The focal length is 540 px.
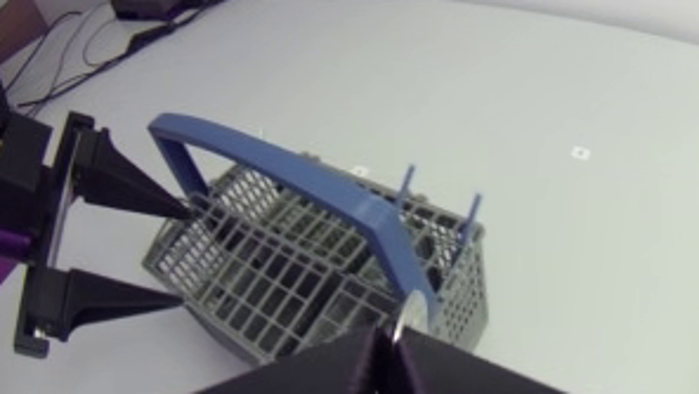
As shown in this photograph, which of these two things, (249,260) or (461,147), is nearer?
(249,260)

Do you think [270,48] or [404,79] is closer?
[404,79]

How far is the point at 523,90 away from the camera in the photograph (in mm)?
602

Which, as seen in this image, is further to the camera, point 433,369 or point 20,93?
point 20,93

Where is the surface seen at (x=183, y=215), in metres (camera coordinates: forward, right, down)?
(0.353, -0.113, 0.013)

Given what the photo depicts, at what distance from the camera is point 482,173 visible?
1.736 ft

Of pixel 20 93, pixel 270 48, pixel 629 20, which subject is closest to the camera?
pixel 629 20

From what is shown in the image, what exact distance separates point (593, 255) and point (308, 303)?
0.840ft

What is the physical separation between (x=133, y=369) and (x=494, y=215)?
1.242ft

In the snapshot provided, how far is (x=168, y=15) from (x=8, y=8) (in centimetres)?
139.7

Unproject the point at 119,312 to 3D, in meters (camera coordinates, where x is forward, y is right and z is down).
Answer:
(0.295, -0.138, 0.068)

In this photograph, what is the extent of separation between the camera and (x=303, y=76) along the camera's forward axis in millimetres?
747

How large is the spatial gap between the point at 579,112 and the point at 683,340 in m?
0.29

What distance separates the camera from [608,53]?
0.61 meters

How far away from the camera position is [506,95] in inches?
23.71

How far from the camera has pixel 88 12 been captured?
1330mm

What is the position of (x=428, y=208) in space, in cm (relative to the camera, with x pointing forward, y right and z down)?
(35.3, 5.2, 0.8)

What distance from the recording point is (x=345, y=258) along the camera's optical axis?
1.137ft

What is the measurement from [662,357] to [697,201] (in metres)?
0.17

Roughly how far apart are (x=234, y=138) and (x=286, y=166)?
0.04 m

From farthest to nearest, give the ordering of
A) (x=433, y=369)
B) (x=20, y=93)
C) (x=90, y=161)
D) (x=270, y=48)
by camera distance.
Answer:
(x=20, y=93) > (x=270, y=48) > (x=90, y=161) > (x=433, y=369)

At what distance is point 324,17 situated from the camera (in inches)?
33.96

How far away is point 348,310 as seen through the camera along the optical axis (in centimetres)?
32.4
